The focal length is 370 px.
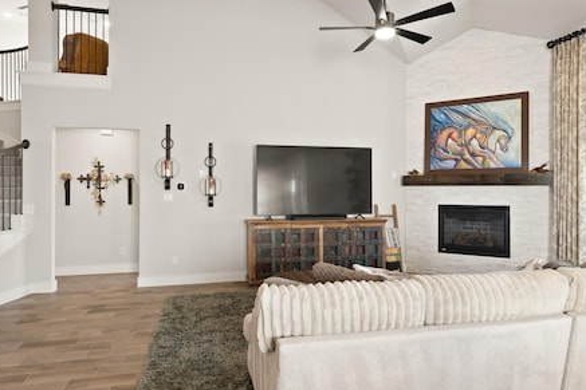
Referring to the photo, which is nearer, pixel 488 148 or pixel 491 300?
pixel 491 300

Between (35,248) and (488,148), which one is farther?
(488,148)

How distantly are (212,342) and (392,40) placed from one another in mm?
5217

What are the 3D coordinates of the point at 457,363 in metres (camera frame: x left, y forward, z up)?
(-0.84, 1.93, -0.86)

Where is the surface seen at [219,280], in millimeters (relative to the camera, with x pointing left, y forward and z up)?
(1109, 5425, -1271)

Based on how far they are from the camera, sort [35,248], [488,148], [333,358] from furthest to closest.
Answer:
[488,148]
[35,248]
[333,358]

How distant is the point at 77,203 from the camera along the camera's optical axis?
5825 millimetres

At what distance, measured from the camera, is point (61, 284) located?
516cm

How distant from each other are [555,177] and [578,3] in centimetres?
221

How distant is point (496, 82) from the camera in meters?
5.69

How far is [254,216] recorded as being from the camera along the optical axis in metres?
5.59

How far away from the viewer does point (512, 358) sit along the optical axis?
2.02 metres

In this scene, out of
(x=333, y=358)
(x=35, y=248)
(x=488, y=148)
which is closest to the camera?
(x=333, y=358)

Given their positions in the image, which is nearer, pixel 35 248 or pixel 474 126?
pixel 35 248

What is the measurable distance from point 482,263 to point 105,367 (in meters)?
5.31

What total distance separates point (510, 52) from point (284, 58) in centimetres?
339

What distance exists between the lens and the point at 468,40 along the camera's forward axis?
19.3 feet

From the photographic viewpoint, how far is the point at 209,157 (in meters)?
5.38

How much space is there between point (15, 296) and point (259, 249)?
3.12 m

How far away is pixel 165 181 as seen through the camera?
522 centimetres

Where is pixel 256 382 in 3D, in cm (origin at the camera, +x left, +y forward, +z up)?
(22, 218, -111)

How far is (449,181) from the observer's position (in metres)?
5.89

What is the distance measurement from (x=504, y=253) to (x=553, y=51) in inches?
117
